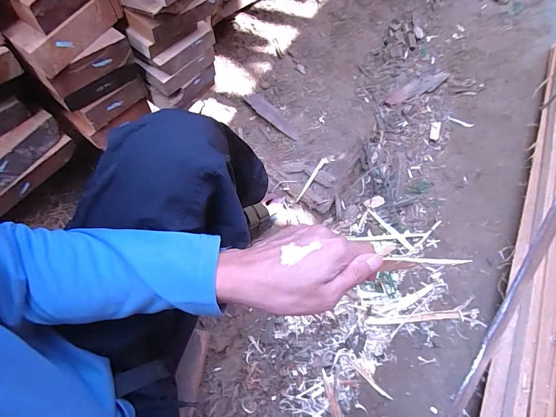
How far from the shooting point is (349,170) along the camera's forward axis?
0.90 m

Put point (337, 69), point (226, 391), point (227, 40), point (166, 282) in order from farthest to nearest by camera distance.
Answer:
1. point (337, 69)
2. point (227, 40)
3. point (226, 391)
4. point (166, 282)

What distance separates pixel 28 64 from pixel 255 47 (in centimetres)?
69.9

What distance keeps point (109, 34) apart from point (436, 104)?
1.01m

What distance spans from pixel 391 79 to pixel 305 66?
314 millimetres

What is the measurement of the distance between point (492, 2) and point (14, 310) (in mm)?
1703

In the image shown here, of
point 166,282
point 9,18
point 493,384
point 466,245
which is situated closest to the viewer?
point 166,282

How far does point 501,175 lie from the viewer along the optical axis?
0.94 m

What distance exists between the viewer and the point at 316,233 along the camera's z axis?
12.02 inches

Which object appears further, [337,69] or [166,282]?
[337,69]

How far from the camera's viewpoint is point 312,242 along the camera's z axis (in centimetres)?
29.7

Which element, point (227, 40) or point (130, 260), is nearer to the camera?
point (130, 260)

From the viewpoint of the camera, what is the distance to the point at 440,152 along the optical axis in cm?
105.6

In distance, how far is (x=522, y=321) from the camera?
2.140 ft

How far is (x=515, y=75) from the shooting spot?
43.45 inches

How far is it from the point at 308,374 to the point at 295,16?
105.5 centimetres

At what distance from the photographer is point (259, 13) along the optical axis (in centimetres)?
104.8

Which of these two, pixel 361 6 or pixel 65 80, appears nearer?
pixel 65 80

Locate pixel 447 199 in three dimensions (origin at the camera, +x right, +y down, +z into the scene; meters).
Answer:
(0.477, -0.026, 0.965)

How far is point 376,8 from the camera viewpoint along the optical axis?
121.5cm

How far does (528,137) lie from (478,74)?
33.1 centimetres

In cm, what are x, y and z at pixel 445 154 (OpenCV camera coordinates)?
(51.5, -16.6, 105.3)

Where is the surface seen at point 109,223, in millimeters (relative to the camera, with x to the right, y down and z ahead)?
(-169, 15, 323)
